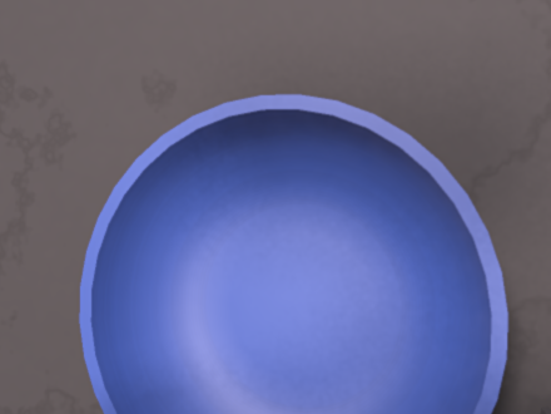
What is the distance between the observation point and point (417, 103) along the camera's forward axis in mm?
144

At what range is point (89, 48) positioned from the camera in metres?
0.172

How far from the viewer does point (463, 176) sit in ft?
0.462

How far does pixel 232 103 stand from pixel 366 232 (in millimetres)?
43

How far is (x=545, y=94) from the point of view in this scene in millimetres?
135

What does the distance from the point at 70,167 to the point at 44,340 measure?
4.9 centimetres

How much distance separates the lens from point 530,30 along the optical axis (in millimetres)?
137

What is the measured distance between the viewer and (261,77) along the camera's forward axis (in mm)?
157

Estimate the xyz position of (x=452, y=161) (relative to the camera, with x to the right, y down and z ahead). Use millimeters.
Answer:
(41, -11, 142)

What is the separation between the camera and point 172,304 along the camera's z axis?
15.6 cm

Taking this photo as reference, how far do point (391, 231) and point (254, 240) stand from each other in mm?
34

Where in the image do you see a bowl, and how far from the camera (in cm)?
(294, 314), 14.9 cm

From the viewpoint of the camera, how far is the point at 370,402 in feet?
0.466

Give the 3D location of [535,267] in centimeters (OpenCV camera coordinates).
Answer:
(5.9, 1.4, 13.6)
